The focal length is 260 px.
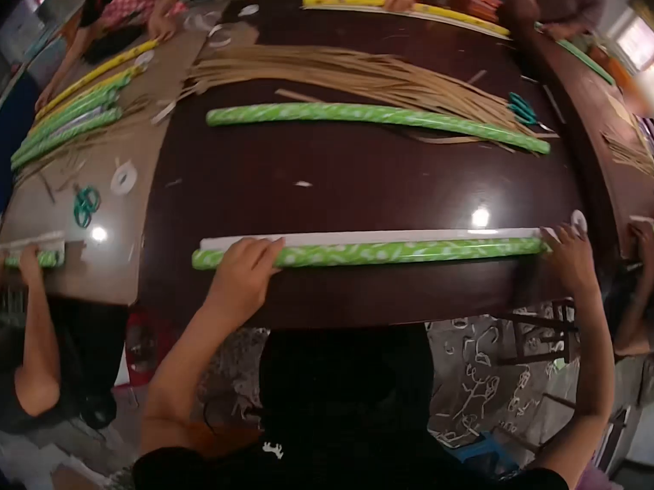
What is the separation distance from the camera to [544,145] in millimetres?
406

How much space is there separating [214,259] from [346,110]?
309 mm

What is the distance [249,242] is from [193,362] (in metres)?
0.174

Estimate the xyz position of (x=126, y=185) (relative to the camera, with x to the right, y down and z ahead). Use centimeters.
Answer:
(-38.2, -11.4, 38.5)

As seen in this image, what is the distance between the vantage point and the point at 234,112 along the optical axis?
394 millimetres

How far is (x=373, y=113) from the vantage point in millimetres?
399

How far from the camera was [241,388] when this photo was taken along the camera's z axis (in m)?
0.962

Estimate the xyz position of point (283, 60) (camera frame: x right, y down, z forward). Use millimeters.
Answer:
(-93, -371, 432)

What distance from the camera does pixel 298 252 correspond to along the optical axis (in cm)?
33.9

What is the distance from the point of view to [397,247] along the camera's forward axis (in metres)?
0.348

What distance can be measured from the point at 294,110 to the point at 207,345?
0.376 meters

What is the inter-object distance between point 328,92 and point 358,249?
39.3 cm

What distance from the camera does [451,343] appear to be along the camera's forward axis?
1059 millimetres

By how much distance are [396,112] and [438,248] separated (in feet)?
0.798

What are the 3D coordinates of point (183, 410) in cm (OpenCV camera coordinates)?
(-18.6, 20.9, 24.9)

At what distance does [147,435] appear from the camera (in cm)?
21.5

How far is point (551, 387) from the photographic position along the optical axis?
97.4 centimetres
